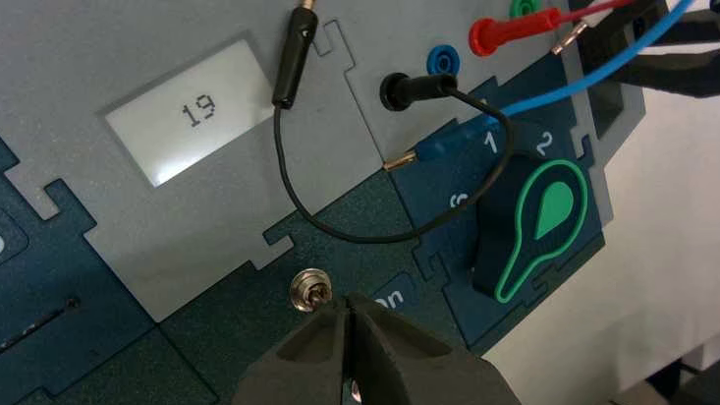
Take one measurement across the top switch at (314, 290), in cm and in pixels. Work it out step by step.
Real span: about 1.6 cm
Endpoints: (290, 290), (331, 290)
Span in the image = 331 - 290 = 41 px
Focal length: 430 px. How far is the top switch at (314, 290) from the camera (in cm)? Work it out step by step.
Depth = focal length * real span / span in the image = 430 * 1.6 / 41 = 16.8 cm
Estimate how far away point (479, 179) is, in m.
0.187
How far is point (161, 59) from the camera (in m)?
0.127
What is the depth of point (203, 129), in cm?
13.6
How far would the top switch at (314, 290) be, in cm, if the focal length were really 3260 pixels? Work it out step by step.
Depth = focal length * real span / span in the image = 3260 * 1.6 / 41 = 127.2 cm
